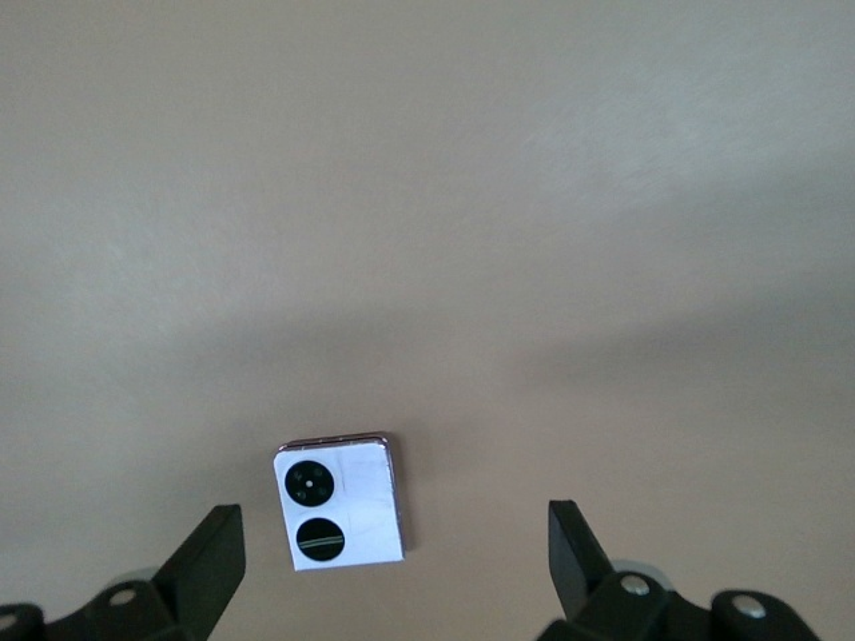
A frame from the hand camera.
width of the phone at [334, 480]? I'd put it at 74 millimeters.
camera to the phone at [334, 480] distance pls I'd estimate 326 millimeters.
